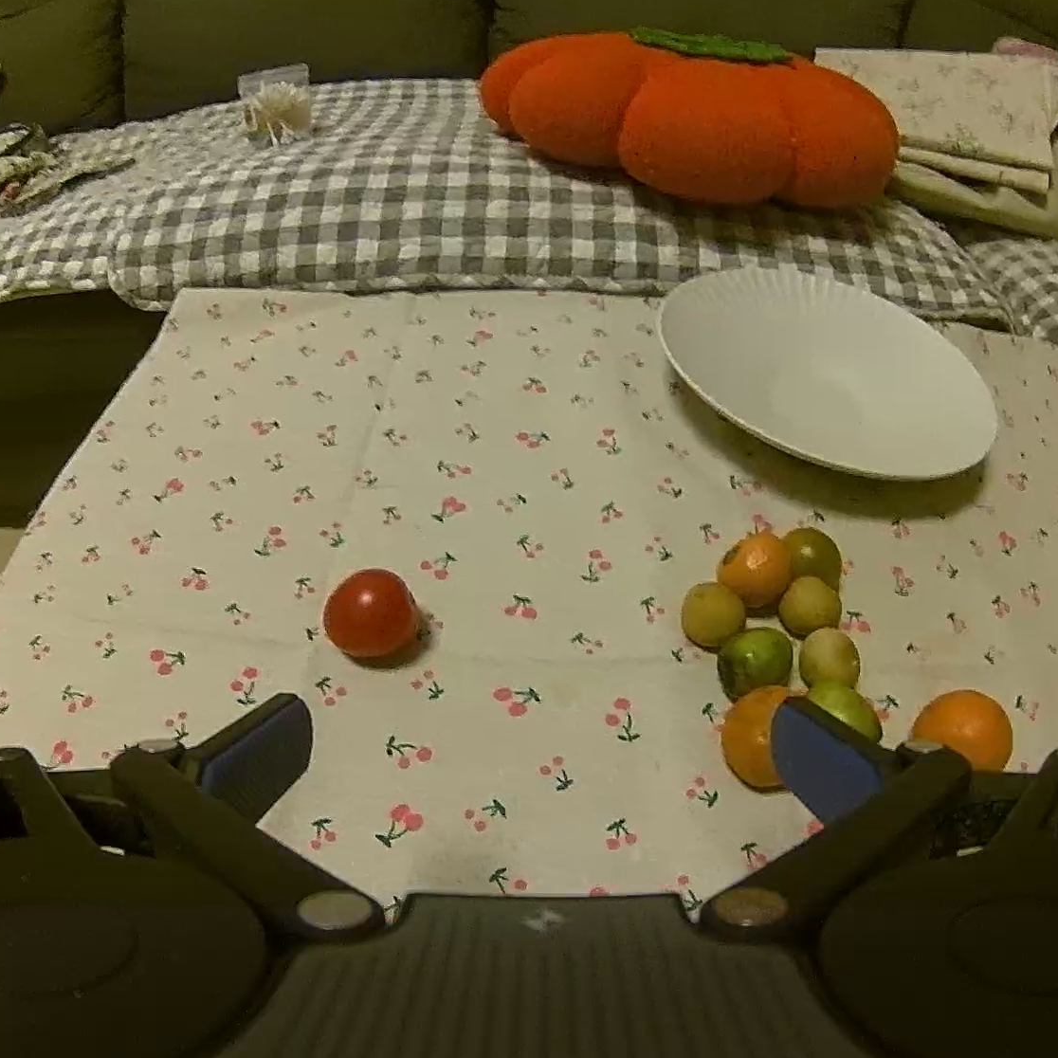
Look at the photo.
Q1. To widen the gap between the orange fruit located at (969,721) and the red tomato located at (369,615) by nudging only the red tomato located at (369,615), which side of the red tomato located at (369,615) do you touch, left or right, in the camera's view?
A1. Right

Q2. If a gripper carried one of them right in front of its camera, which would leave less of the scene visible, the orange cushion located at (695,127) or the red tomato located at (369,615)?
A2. The orange cushion

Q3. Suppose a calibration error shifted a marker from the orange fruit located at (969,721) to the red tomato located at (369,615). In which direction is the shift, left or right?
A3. Left

